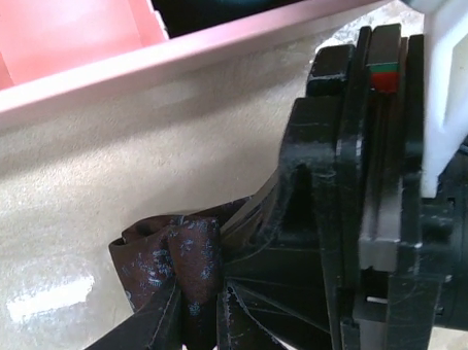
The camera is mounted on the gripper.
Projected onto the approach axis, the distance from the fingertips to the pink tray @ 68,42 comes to 91 mm.
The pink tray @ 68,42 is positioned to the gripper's left.
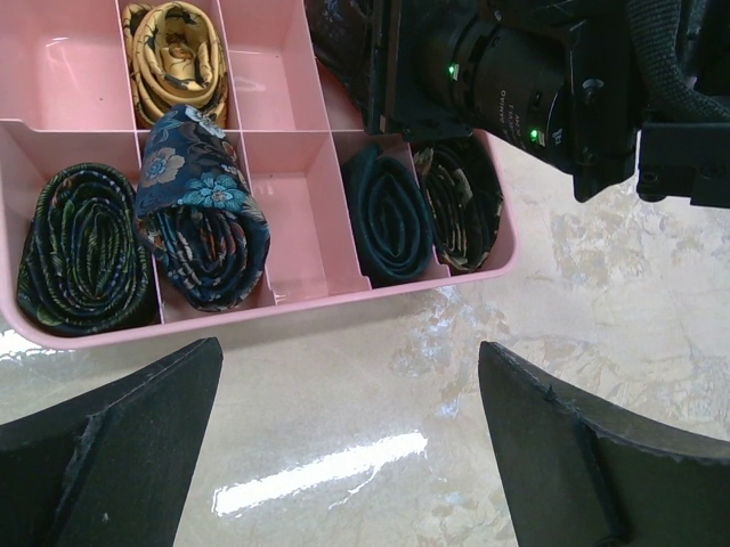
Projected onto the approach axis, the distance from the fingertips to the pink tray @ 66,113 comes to 200 mm.
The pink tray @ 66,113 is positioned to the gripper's left.
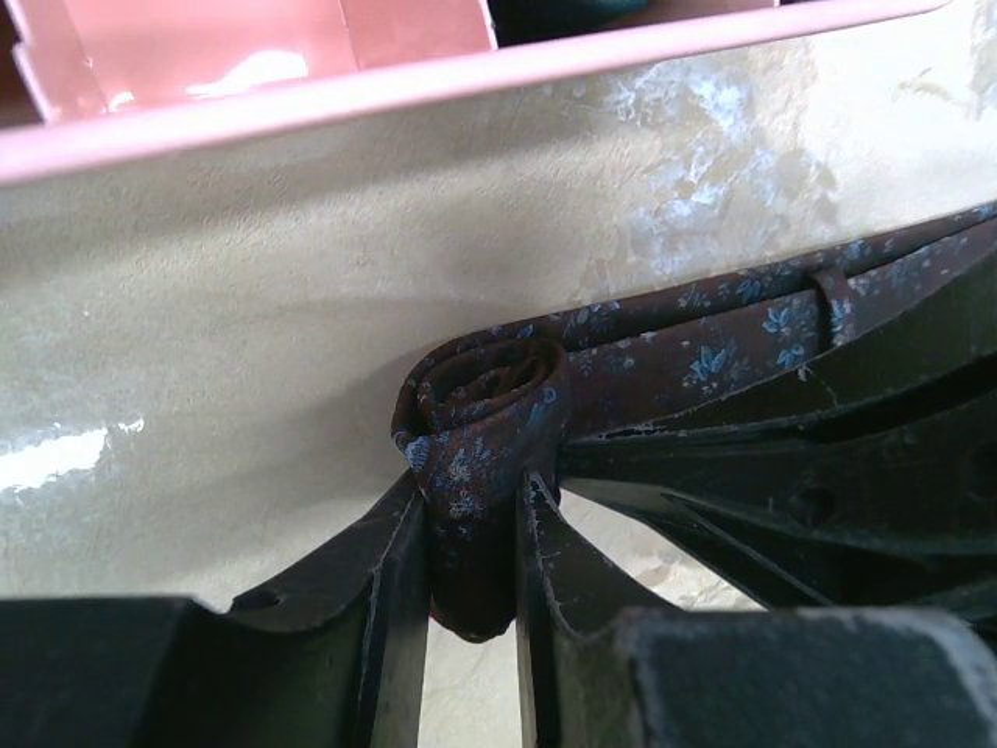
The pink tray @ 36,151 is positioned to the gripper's left.
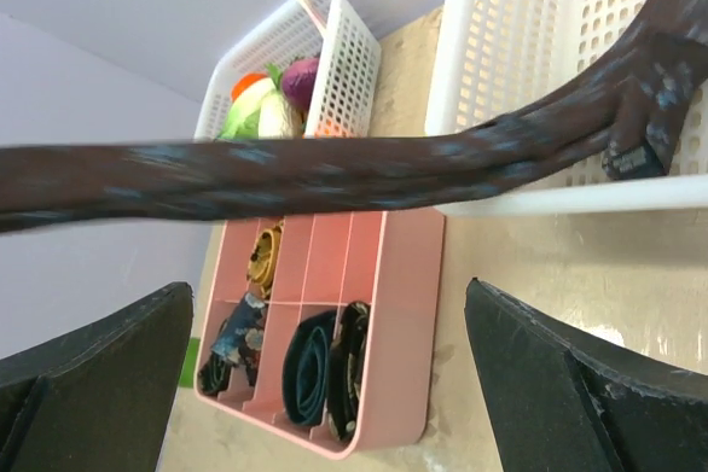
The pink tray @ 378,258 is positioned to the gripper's right.
